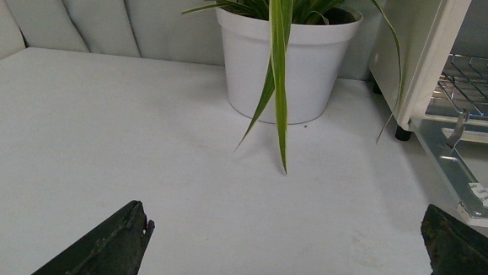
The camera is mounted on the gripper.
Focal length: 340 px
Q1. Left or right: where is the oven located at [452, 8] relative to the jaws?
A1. right

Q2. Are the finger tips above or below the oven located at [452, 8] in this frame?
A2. below

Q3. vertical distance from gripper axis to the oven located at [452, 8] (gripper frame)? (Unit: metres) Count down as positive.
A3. -0.030

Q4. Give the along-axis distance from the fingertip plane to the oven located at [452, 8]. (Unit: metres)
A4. 0.257

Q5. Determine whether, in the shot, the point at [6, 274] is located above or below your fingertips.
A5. below

